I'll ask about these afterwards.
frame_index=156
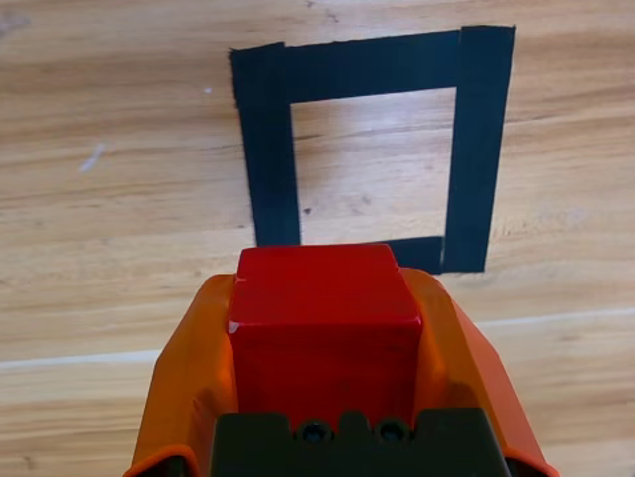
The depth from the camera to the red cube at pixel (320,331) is one hundred seven millimetres.
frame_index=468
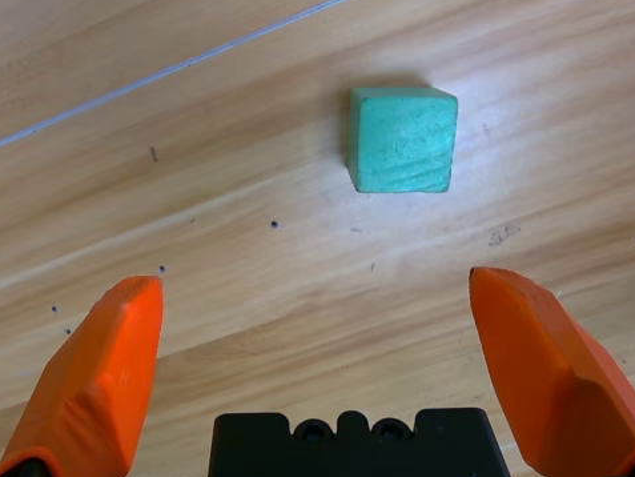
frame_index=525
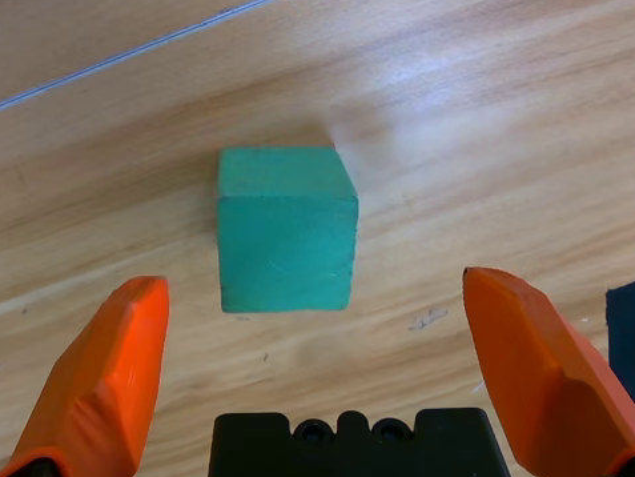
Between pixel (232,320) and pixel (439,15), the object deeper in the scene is pixel (232,320).
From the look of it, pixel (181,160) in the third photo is one hundred seventy-nine millimetres from the camera.
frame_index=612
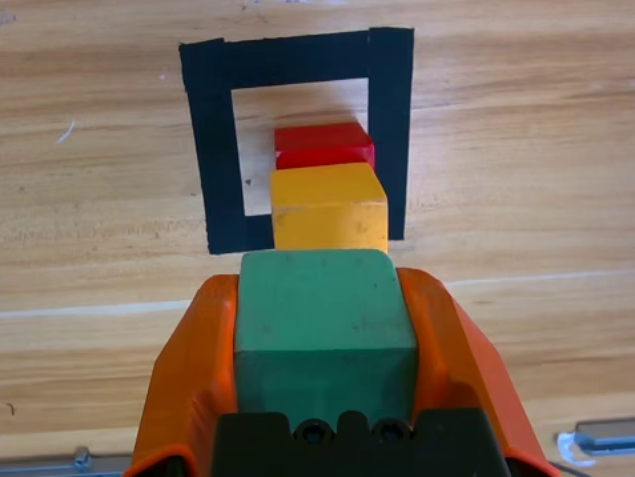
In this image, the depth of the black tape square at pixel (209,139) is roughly two hundred forty-seven millimetres.
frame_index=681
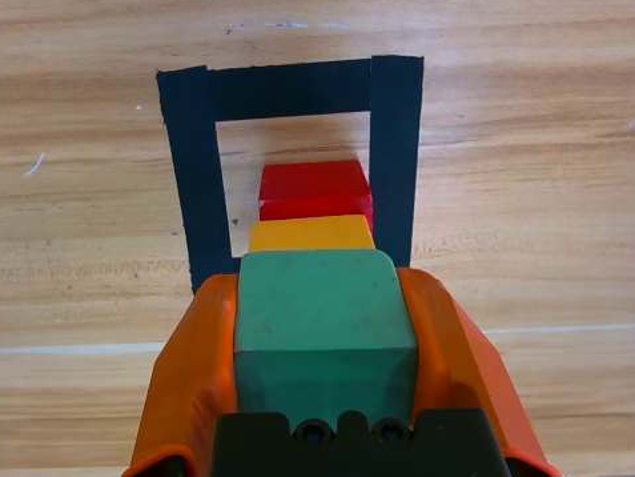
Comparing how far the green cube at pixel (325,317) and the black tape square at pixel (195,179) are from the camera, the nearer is the green cube.
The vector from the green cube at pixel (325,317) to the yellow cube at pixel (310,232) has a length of fifty-five millimetres.
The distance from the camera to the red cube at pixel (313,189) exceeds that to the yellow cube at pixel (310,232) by twenty-five millimetres.
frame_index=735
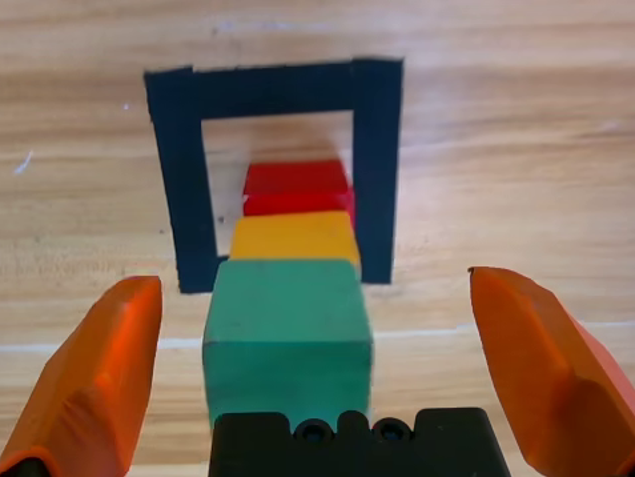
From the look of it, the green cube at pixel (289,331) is one hundred twenty-three millimetres from the camera.
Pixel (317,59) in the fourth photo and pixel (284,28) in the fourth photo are nineteen millimetres apart.
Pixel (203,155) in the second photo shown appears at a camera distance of two hundred sixty-one millimetres.
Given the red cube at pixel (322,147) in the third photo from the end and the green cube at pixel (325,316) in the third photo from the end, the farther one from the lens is the red cube.
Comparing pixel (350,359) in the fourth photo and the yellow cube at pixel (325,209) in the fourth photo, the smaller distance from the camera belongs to pixel (350,359) in the fourth photo.
